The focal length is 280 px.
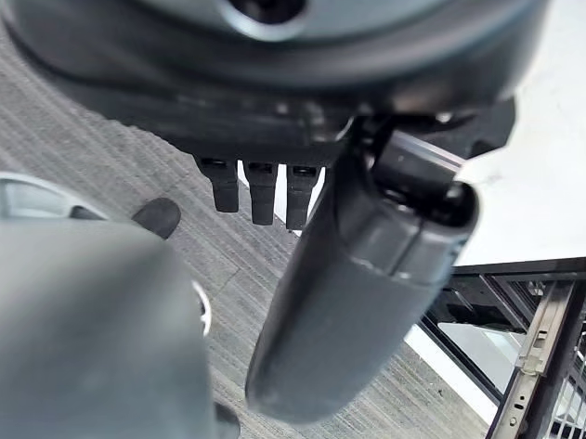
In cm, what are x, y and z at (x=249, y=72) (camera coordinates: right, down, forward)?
(-0.7, -2.3, 4.7)

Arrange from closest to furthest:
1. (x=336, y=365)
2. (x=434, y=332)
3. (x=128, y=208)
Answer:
1. (x=336, y=365)
2. (x=128, y=208)
3. (x=434, y=332)

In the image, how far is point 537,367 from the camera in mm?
260

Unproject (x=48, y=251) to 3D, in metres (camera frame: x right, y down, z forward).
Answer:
(-0.111, 0.015, 0.135)

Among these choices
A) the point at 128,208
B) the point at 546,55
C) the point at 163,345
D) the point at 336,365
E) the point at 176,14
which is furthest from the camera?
the point at 128,208

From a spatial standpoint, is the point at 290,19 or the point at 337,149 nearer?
the point at 290,19

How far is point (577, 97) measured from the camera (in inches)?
7.29

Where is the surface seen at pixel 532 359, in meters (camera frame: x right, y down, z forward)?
(0.242, 0.142, 0.268)

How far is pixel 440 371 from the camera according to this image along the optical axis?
2.473ft

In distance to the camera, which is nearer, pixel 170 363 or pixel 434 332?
pixel 170 363

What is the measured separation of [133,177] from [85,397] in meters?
0.544

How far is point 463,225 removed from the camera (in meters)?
0.050

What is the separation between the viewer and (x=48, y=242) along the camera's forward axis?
142mm

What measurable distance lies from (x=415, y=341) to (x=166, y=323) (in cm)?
77.0

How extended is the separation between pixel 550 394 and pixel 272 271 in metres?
0.500

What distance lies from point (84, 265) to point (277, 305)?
111mm

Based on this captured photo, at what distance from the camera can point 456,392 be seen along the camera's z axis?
2.486 feet

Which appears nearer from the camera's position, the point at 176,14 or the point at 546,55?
the point at 176,14

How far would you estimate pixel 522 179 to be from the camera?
257mm

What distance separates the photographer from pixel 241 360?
598 millimetres

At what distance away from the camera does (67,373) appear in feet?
0.241

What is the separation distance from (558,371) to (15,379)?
379mm

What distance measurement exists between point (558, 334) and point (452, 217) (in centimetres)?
34.3
